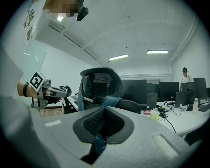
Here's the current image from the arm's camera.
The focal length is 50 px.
<question>camera to the surface at x=135, y=108 distance pls
Give it in meters. Use a full sentence.</question>
<answer>From the look of it, the surface at x=135, y=108 is 0.17 meters from the camera.</answer>
<question>From the camera, how far is the chair located at x=101, y=85 (meters)? Use a full sentence.</question>
<answer>The distance between the camera and the chair located at x=101, y=85 comes out to 0.28 meters.</answer>
<question>Figure out whether the surface at x=130, y=38 or the surface at x=132, y=58 is nearer the camera. Use a full sentence.</question>
<answer>For the surface at x=132, y=58 versus the surface at x=130, y=38, closer to the camera is the surface at x=130, y=38.</answer>
<question>How much further away from here is the surface at x=130, y=55 than the surface at x=81, y=46 (meters)? Use a full sentence.</question>
<answer>The front-to-back separation from the surface at x=81, y=46 back to the surface at x=130, y=55 is 0.45 meters.</answer>
